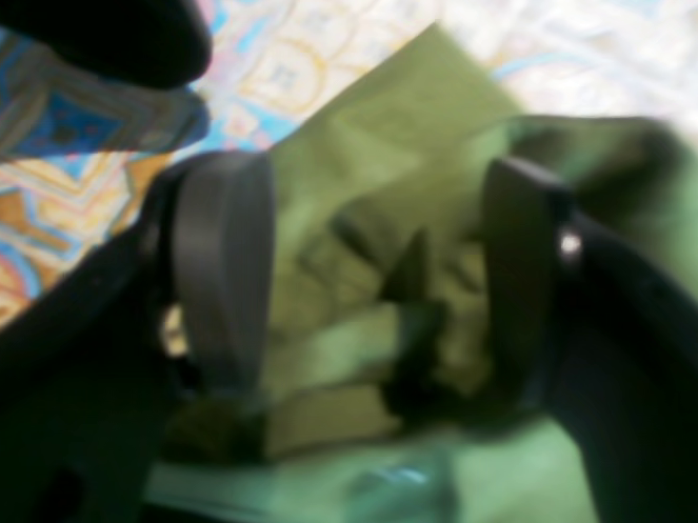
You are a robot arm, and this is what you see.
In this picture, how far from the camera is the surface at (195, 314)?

0.090 meters.

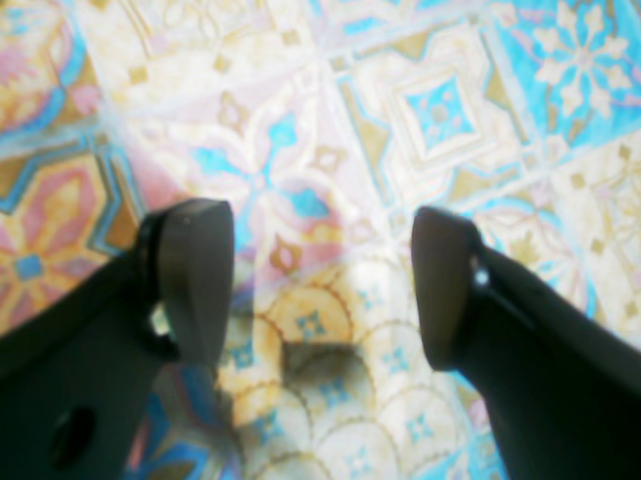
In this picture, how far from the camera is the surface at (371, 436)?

0.156 meters.

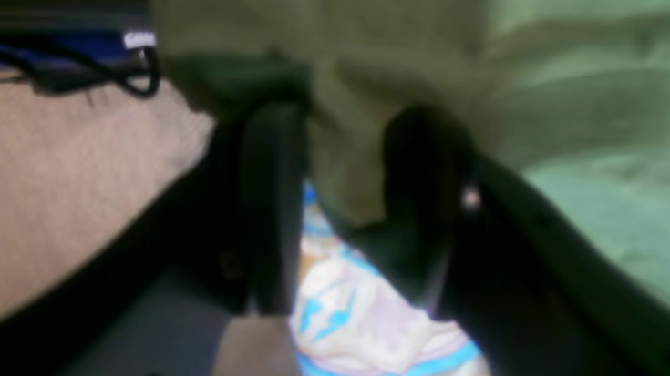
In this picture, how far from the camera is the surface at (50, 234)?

0.920 meters.

